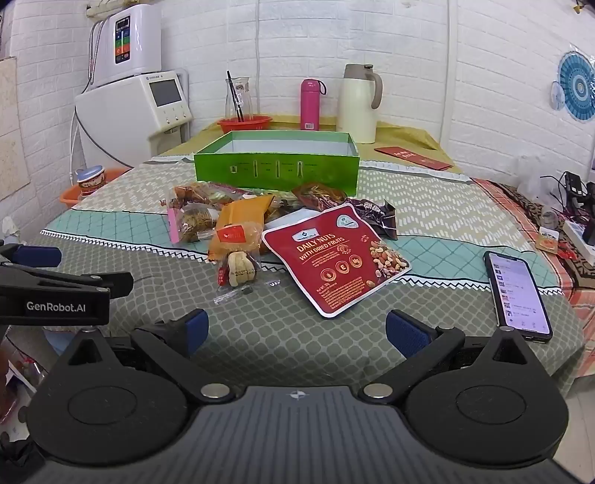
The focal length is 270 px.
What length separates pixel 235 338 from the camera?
0.697 ft

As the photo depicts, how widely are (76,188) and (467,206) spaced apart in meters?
1.135

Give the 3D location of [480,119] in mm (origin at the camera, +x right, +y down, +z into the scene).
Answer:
(658, -445, 776)

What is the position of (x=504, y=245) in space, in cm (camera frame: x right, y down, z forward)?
(29.9, 0.5, 32.2)

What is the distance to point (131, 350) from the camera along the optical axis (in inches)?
2.88

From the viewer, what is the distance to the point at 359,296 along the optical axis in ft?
0.835

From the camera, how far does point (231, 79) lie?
2.468 ft

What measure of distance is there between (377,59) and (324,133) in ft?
1.492

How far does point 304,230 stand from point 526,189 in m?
0.894

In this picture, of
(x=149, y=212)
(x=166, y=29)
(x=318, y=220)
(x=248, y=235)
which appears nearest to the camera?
(x=248, y=235)

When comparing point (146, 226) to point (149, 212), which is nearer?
point (146, 226)

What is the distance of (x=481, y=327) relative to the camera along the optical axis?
8.43 inches

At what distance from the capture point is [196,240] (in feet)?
1.091

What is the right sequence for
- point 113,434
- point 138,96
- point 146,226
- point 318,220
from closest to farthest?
1. point 113,434
2. point 318,220
3. point 146,226
4. point 138,96

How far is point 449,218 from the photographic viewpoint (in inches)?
15.13

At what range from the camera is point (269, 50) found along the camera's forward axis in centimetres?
80.0

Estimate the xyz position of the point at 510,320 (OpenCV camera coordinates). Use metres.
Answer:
(0.207, 0.076, 0.206)

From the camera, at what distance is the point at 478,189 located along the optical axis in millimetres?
506

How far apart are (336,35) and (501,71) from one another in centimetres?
61.5

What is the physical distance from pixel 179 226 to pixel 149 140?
68.4cm

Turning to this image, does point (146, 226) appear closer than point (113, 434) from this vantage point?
No

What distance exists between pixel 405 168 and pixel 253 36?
713 mm

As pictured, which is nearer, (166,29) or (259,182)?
(259,182)
